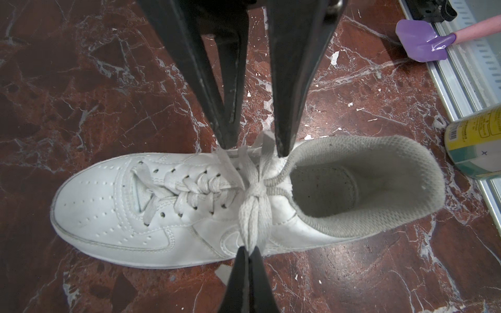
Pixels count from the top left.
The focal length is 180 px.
The length of the shoe is about 268 millimeters.
The shoe is approximately 56 millimeters in width.
